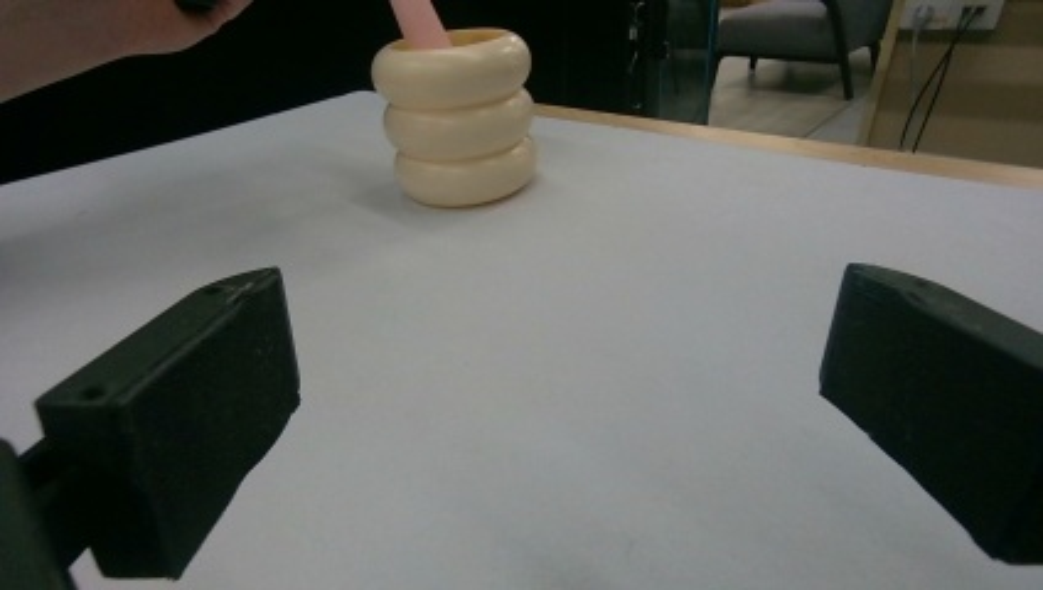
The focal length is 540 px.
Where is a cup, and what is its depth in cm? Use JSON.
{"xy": [458, 114], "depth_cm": 32.9}
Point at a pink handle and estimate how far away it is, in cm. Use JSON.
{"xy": [424, 35], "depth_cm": 34.0}
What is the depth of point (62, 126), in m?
0.684
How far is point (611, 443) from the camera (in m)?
0.184
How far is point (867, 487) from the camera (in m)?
0.160
